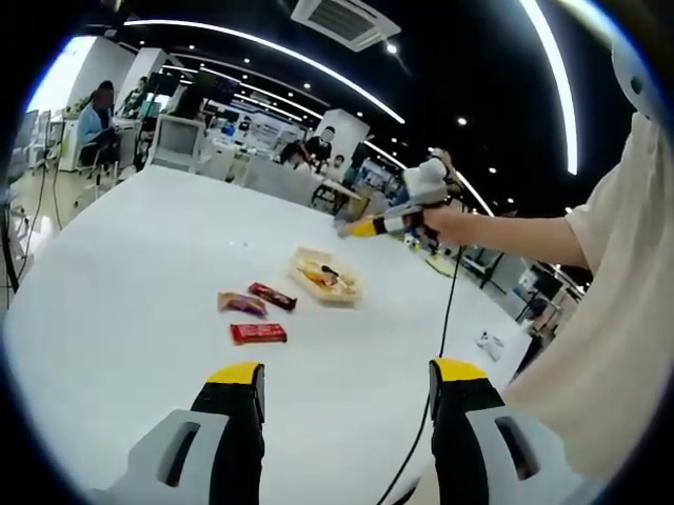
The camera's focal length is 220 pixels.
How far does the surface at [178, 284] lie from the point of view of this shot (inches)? About 12.0 in.
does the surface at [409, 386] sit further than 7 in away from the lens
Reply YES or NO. YES.
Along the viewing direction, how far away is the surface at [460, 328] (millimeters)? About 710 mm from the camera.
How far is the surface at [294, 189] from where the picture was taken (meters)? Somewhere near 1.280 m.
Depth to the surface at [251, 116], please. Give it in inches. 186.4 in.
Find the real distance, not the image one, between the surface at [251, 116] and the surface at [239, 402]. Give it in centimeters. 654.8 cm or so.
